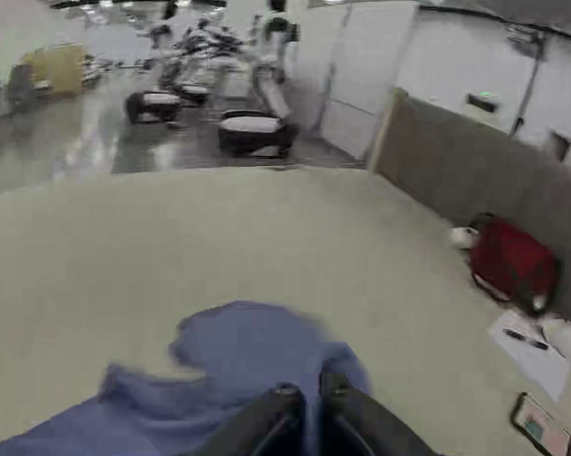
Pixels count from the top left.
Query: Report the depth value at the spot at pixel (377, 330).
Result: 15.7 inches
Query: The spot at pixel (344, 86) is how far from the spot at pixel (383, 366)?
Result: 120.7 inches
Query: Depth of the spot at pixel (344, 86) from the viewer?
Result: 109.6 inches
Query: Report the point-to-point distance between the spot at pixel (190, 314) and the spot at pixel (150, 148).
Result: 97.3 inches
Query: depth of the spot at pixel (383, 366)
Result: 13.4 inches
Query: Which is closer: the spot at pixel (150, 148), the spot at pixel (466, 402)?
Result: the spot at pixel (466, 402)
